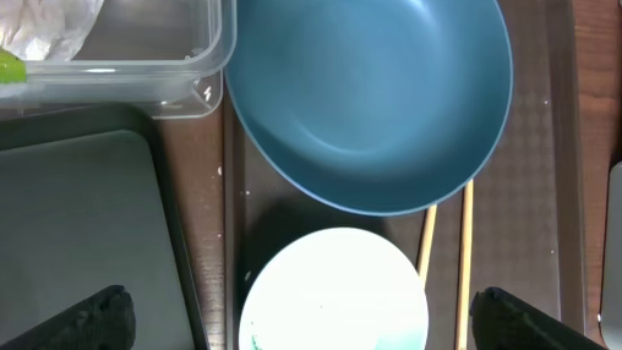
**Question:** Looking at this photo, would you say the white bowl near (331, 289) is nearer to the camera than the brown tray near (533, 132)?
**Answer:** yep

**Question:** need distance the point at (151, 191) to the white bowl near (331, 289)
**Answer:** roughly 136 millimeters

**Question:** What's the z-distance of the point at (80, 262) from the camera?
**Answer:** roughly 239 millimeters

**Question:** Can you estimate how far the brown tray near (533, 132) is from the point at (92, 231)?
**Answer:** roughly 350 millimeters

